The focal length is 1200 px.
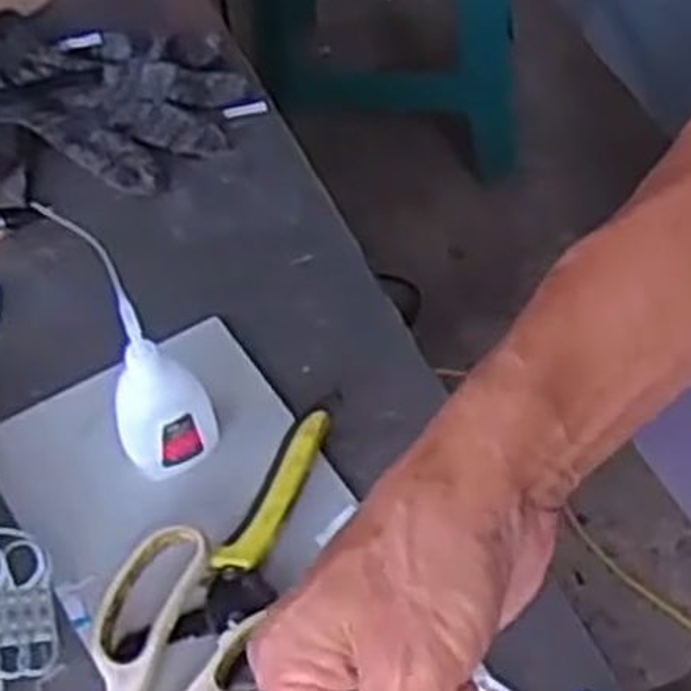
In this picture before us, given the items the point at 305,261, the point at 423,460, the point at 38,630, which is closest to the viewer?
the point at 423,460

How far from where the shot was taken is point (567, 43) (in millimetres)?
1971

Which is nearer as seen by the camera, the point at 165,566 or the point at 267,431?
the point at 165,566

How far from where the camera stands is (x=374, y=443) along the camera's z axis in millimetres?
608

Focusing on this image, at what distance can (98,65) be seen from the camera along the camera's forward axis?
78.4 centimetres

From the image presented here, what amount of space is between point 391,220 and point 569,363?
4.492 ft

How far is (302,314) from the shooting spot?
662mm

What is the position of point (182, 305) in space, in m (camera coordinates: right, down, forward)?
(-0.086, -0.021, 0.662)

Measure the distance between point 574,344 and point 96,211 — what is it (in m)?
0.43

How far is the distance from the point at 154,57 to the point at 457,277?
968mm

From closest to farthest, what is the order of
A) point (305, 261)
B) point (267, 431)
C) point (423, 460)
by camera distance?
point (423, 460), point (267, 431), point (305, 261)

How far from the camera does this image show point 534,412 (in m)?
0.34

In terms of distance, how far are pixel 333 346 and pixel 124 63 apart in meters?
0.26

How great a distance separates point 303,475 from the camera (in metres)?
0.58

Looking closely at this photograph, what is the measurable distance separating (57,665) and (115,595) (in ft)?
0.12

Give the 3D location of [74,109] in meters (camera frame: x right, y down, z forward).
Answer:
(-0.164, -0.144, 0.764)

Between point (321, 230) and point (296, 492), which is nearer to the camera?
point (296, 492)

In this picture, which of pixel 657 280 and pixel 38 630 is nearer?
pixel 657 280

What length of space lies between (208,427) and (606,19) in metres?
1.55

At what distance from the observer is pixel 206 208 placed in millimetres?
717

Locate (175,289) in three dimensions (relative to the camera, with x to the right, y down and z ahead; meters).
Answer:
(-0.091, -0.030, 0.669)

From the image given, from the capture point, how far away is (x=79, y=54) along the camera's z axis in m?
0.79

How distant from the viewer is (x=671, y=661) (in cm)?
129.5
